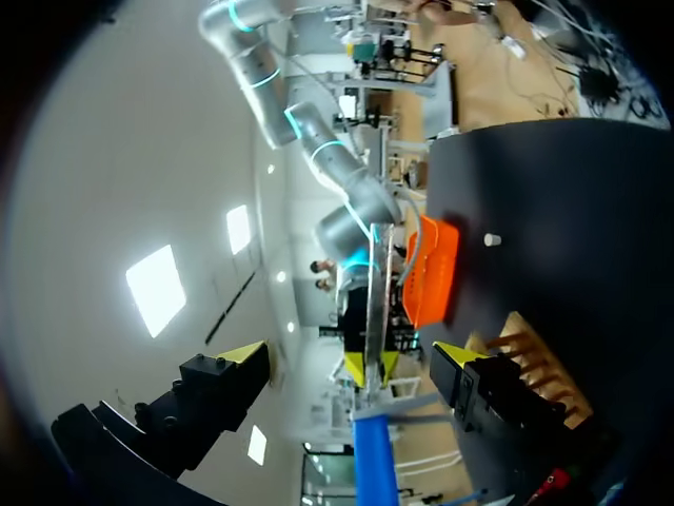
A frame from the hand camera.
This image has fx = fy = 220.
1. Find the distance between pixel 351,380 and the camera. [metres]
2.84 meters or so.
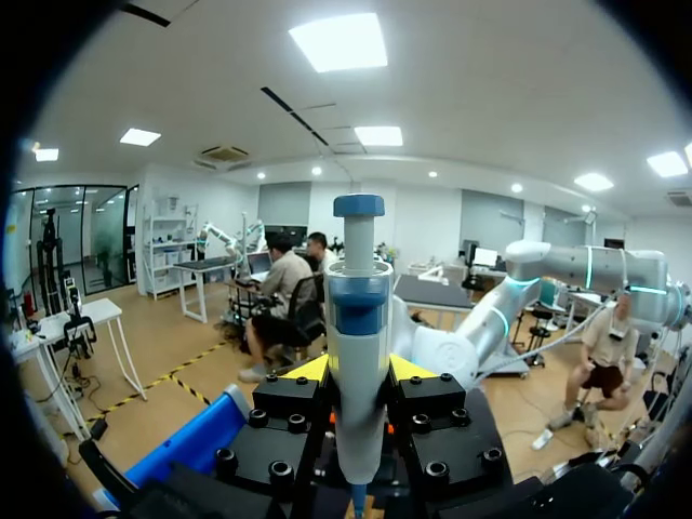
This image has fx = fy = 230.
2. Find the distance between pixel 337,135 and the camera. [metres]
2.85 meters or so.
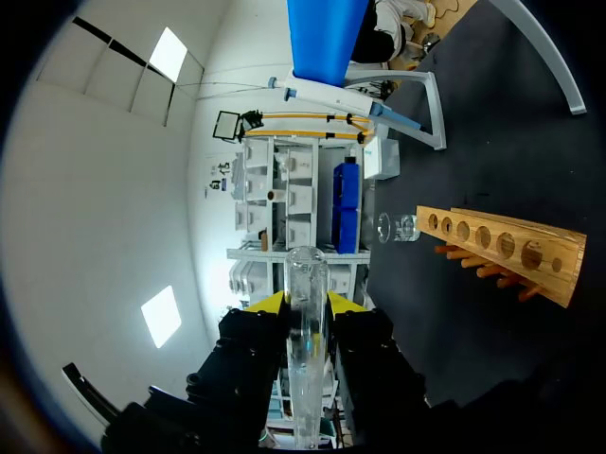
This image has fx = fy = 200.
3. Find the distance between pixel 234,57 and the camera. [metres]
2.08 meters or so.
